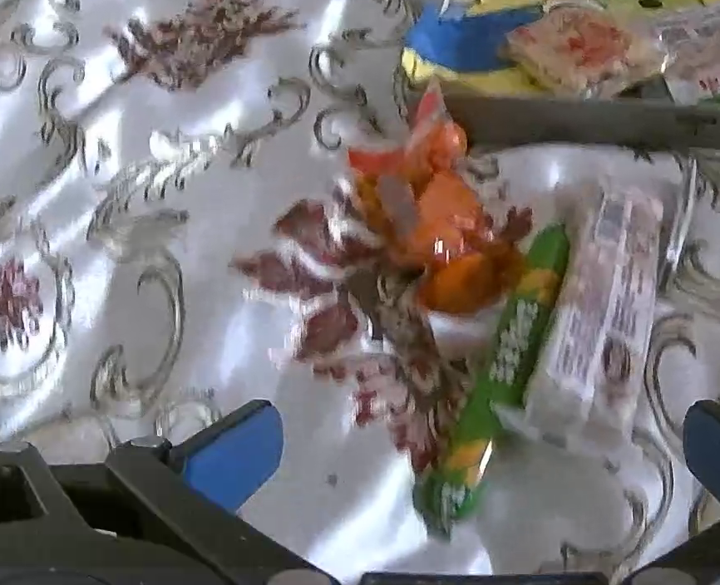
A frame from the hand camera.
sensor-to-point at 637,232 distance	9.8 inches
sensor-to-point at 31,529 distance	2.7 inches
sensor-to-point at 569,220 distance	10.4 inches
sensor-to-point at 305,366 distance	9.5 inches
sensor-to-point at 446,4 distance	17.0 inches
sensor-to-point at 167,366 distance	9.6 inches
